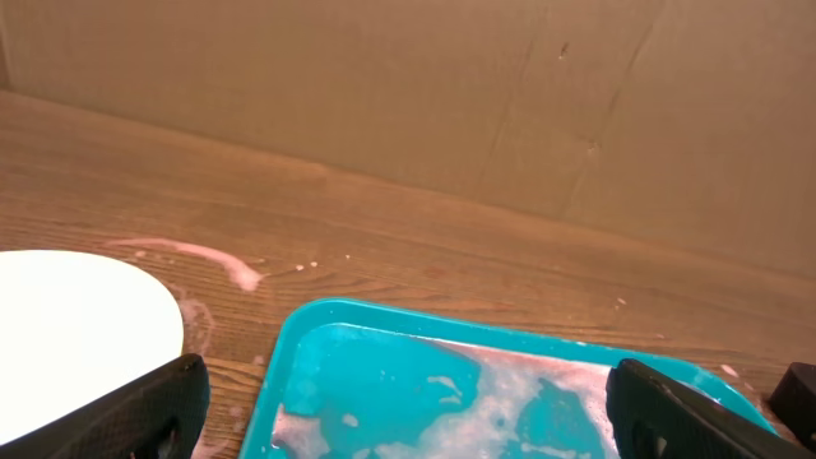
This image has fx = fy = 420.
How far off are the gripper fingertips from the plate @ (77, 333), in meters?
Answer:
Roughly 0.270 meters.
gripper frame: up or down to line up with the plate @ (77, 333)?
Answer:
Down.
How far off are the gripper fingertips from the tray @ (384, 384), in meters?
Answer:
Roughly 0.217 meters.
